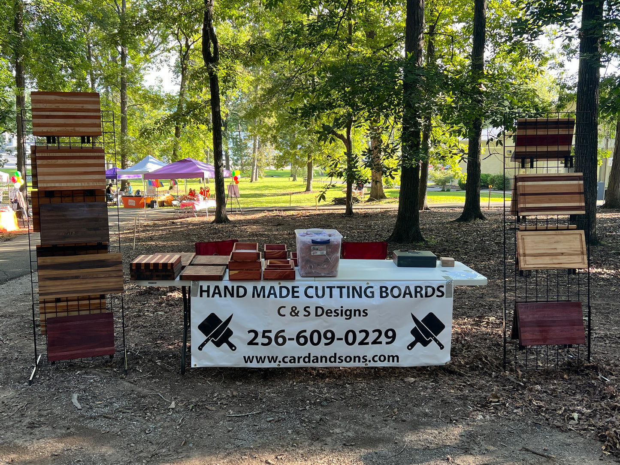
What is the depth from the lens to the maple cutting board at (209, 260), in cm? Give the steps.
Edge pixels: (191, 260), (229, 260)
True size parallel to the image plane: about 39.3 cm
Size in the image = 229 - 191 = 38 px
Focal length: about 480 px
Distance from the camera = focal length * true size / size in the image = 480 * 39.3 / 38 = 496.4 cm
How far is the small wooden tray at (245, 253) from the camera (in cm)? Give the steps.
Edge pixels: (231, 253), (260, 253)
True size parallel to the image plane: about 27.3 cm
Size in the image = 260 - 231 = 29 px
Distance from the camera = focal length * true size / size in the image = 480 * 27.3 / 29 = 451.9 cm
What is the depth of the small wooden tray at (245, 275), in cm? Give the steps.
Edge pixels: (228, 275), (261, 275)
True size parallel to the image plane: about 30.7 cm
Size in the image = 261 - 228 = 33 px
Distance from the camera = focal length * true size / size in the image = 480 * 30.7 / 33 = 446.5 cm
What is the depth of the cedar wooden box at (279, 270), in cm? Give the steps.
Edge pixels: (263, 272), (294, 271)
True size parallel to the image plane: about 29.7 cm
Size in the image = sqrt((294 - 263)^2 + (272 - 271)^2) = 31 px
Distance from the camera = focal length * true size / size in the image = 480 * 29.7 / 31 = 459.9 cm
